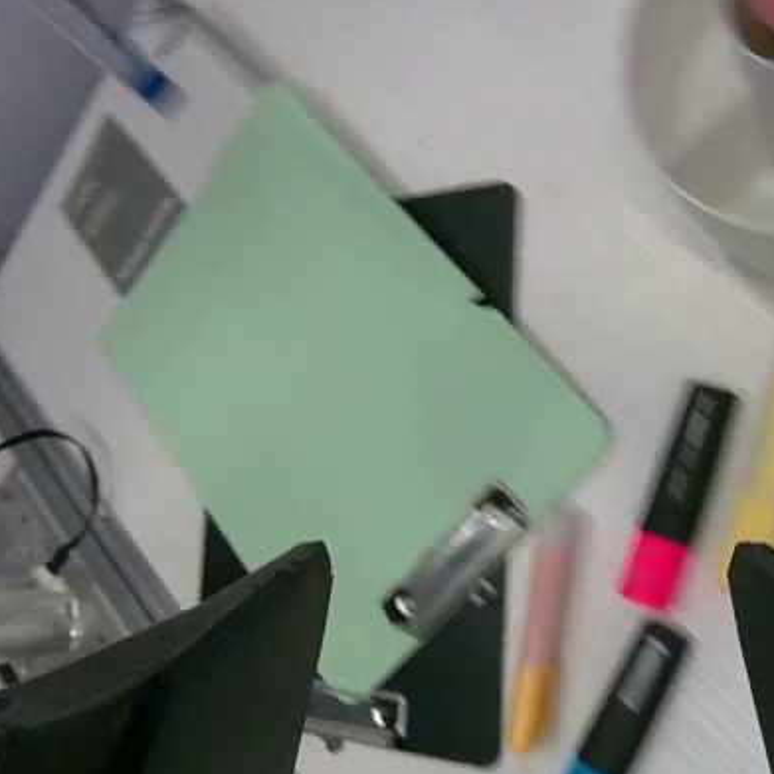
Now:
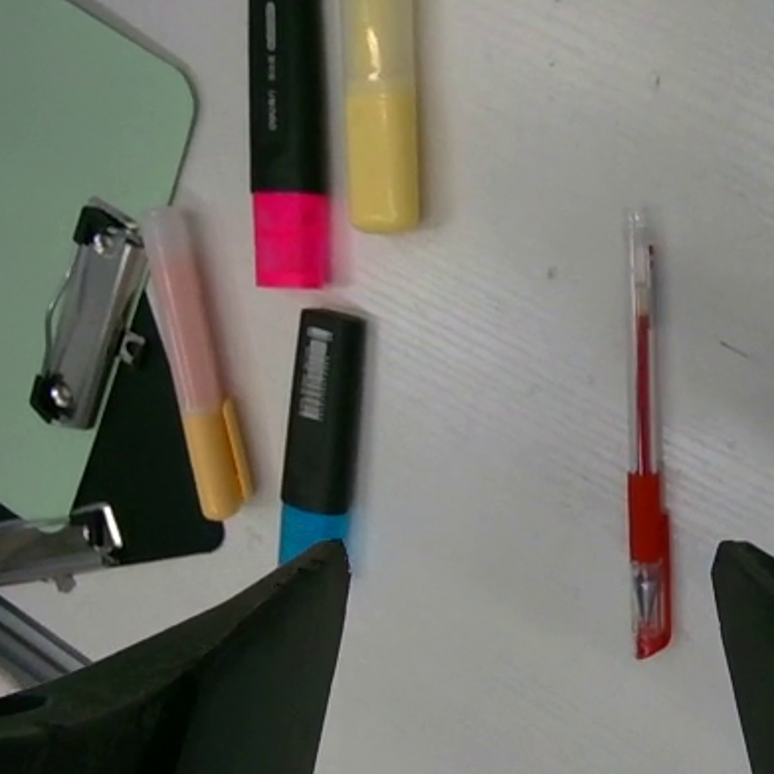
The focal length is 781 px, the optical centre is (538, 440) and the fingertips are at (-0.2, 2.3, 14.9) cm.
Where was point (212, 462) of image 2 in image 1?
[528, 708]
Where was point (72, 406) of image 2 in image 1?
[412, 617]
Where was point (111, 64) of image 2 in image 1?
[551, 397]
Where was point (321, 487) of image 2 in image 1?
[611, 757]
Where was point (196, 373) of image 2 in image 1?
[540, 638]
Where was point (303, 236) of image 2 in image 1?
[665, 572]
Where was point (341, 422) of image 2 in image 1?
[646, 714]
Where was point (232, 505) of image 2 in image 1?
[528, 745]
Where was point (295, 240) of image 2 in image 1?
[658, 572]
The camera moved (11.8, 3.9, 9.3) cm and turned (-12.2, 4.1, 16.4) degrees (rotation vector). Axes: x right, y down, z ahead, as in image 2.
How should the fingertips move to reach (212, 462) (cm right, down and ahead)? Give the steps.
In image 1: (528, 708)
Lens distortion: small
Without the rotation = (528, 708) rotated by (12.2, -4.1, -16.4) degrees = (524, 535)
Parallax in x = 524 - 212 = 312 px
Pixels from centre = 524 - 538 = -14 px
Depth = (focal length · move right - pixels from centre · move ahead) / parallax = (781 · 11.8 - (-14) · 9.3) / 312 = (9215.8 - (-130.2)) / 312 = 9346 / 312 = 30.0 cm
Right of the camera = (x - centre x) · depth / focal length = (212 - 538) · 30.0 / 781 = -12.5 cm
Down from the camera = (y - centre y) · depth / focal length = (462 - 440) · 30.0 / 781 = 0.8 cm
Offset = (right, down, depth) - fingertips = (-12.5, 0.8, 30.0) - (-0.2, 2.3, 14.9) = (-12.3, -1.5, 15.1) cm
Is that point where the fingertips would close? no
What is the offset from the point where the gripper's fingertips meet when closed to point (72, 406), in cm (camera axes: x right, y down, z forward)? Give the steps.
In image 1: (412, 617)
Lens distortion: small
Without the rotation = (412, 617) rotated by (12.2, -4.1, -16.4) degrees = (390, 486)
Parallax in x = 390 - 72 = 318 px
Pixels from centre = 390 - 538 = -148 px
Depth = (focal length · move right - pixels from centre · move ahead) / parallax = (781 · 11.8 - (-148) · 9.3) / 318 = (9215.8 - (-1376.4)) / 318 = 10592.2 / 318 = 33.3 cm
Right of the camera ≈ -20.1 cm
Down from the camera ≈ -1.5 cm
Offset = (right, down, depth) - fingertips = (-20.1, -1.5, 33.3) - (-0.2, 2.3, 14.9) = (-19.9, -3.8, 18.4) cm
Is that point where the fingertips would close? no
